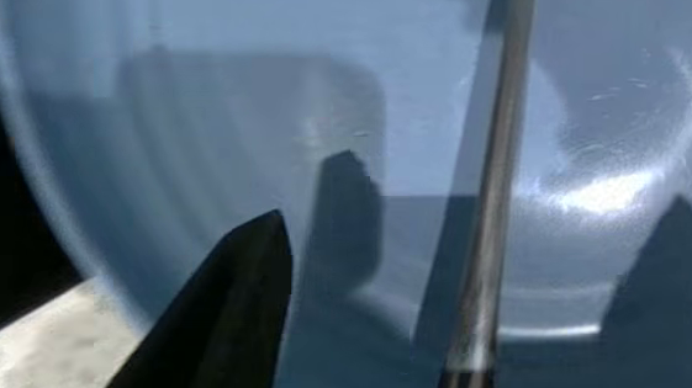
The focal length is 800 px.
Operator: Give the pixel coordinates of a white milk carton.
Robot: This photo doesn't show any white milk carton.
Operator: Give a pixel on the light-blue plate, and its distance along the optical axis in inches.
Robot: [193, 67], 7.0 in
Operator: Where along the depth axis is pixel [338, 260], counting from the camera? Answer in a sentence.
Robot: Pixel [338, 260] is at a depth of 6.9 in.
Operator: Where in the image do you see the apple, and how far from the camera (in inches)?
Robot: This photo doesn't show any apple.
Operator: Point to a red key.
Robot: I can't spot any red key.
